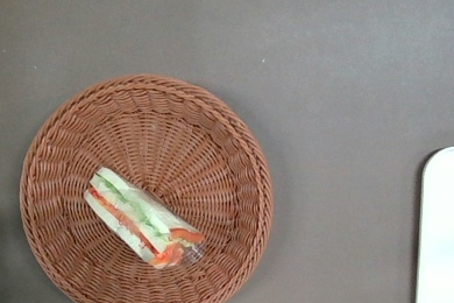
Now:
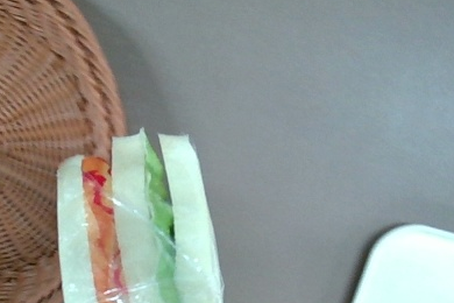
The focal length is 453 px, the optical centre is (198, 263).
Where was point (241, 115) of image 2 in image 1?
[316, 121]
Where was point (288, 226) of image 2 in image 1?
[365, 178]
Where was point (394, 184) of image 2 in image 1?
[423, 128]
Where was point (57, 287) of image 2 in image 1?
[246, 266]
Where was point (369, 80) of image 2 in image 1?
[389, 72]
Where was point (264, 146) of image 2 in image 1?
[336, 134]
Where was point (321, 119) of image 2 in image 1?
[366, 105]
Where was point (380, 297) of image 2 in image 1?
[436, 201]
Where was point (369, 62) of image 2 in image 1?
[385, 61]
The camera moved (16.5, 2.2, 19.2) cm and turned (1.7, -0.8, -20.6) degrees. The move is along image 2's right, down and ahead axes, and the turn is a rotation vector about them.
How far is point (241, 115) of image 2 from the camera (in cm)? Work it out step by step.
In image 1: (316, 121)
Lens distortion: small
Corrected for the turn = (316, 121) rotated by (-1.7, 0.8, 20.6) degrees = (362, 186)
Shift in x = 362 - 241 = 121 px
Pixels from centre = 362 - 198 = 164 px
Depth = (focal length · move right - pixels from centre · move ahead) / shift = (453 · 16.5 - 164 · 19.2) / 121 = (7474.5 - 3148.8) / 121 = 4325.7 / 121 = 35.7 cm
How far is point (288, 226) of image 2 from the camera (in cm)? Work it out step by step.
In image 1: (365, 178)
Lens distortion: small
Corrected for the turn = (365, 178) rotated by (-1.7, 0.8, 20.6) degrees = (389, 256)
Shift in x = 389 - 288 = 101 px
Pixels from centre = 389 - 198 = 191 px
Depth = (focal length · move right - pixels from centre · move ahead) / shift = (453 · 16.5 - 191 · 19.2) / 101 = (7474.5 - 3667.2) / 101 = 3807.3 / 101 = 37.7 cm
